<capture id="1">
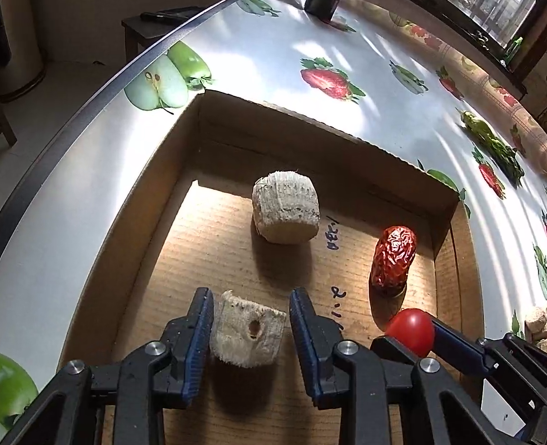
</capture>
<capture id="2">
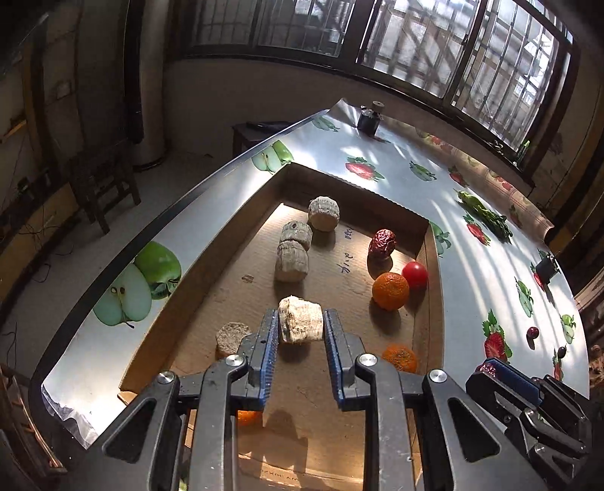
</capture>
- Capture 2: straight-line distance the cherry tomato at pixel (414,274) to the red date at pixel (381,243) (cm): 4.9
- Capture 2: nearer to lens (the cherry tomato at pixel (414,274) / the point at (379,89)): cherry tomato at pixel (414,274)
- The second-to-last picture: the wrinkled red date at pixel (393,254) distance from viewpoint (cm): 14.8
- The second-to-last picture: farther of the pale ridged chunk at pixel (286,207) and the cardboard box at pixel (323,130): cardboard box
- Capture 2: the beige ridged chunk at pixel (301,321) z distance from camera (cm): 12.1
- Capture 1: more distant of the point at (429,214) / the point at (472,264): point at (429,214)
